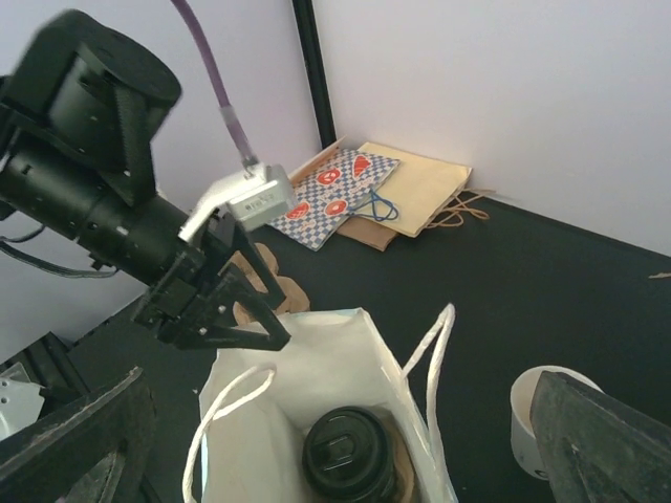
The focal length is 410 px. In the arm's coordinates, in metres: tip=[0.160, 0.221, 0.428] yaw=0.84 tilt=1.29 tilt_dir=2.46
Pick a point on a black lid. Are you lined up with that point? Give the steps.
Black lid: at (348, 456)
Where the gripper would land, going straight down: below the image
Error right in the image ≈ -0.041 m
Error up in the image ≈ 0.107 m
Image right, in the arm's axes = (cos(yaw), sin(yaw)) = (cos(0.84), sin(0.84)) = (0.667, 0.745)
Image up, in the arm's axes = (-sin(yaw), cos(yaw)) = (-0.745, 0.667)
Move = error right · image right + error up · image up = -0.041 · (0.667, 0.745) + 0.107 · (-0.745, 0.667) = (-0.107, 0.041) m
Target = tip + move = (0.160, 0.221) + (-0.107, 0.041) = (0.053, 0.262) m
Distance to move = √((-0.107)² + 0.041²) = 0.115 m
Lined up (within 0.02 m)? 0.115 ≥ 0.02, so no
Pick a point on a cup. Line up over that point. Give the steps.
Cup: at (522, 439)
Where the gripper would land, going straight down: below the image
Error right in the image ≈ 0.128 m
Error up in the image ≈ 0.128 m
Image right, in the arm's axes = (cos(yaw), sin(yaw)) = (cos(0.84), sin(0.84)) = (0.667, 0.745)
Image up, in the arm's axes = (-sin(yaw), cos(yaw)) = (-0.745, 0.667)
Move = error right · image right + error up · image up = 0.128 · (0.667, 0.745) + 0.128 · (-0.745, 0.667) = (-0.010, 0.181) m
Target = tip + move = (0.160, 0.221) + (-0.010, 0.181) = (0.150, 0.402) m
Distance to move = √((-0.010)² + 0.181²) = 0.181 m
Lined up before the move (within 0.02 m)? 0.181 ≥ 0.02, so no
